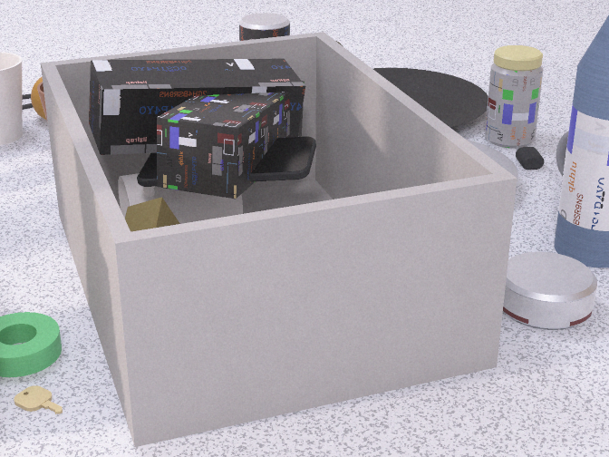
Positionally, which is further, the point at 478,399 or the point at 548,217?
the point at 548,217

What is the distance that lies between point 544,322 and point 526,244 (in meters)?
0.160

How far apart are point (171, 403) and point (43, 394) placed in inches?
4.81

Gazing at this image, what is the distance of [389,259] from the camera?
0.744 meters

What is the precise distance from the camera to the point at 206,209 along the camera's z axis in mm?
989

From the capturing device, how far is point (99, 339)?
34.03 inches

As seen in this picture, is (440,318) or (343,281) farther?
(440,318)

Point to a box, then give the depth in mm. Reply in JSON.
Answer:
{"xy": [219, 140], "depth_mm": 863}

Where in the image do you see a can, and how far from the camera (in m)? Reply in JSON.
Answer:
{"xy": [548, 291], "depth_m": 0.870}

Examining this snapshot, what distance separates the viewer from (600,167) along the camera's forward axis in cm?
93.1

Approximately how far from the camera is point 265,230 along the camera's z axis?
697 millimetres

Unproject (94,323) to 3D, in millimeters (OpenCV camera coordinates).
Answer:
(-184, 83, 884)

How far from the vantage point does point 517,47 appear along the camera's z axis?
1220mm

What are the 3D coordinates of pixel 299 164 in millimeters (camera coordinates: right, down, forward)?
(-5, -57, 909)

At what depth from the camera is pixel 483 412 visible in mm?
778

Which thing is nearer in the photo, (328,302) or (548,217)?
(328,302)

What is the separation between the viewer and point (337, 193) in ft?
3.563

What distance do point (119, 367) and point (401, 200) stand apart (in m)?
0.244

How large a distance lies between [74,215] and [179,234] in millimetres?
259
